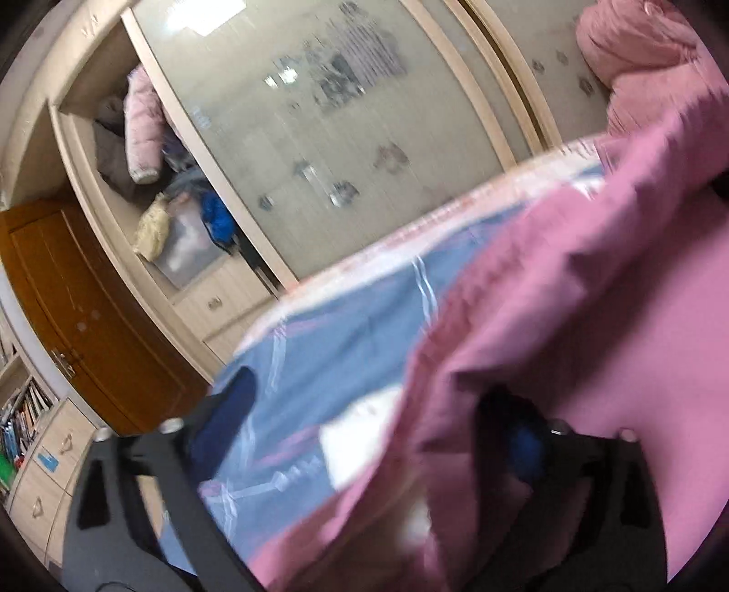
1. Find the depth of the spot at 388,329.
0.387 meters
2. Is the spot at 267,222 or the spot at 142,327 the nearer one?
the spot at 267,222
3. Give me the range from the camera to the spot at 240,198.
0.741 meters
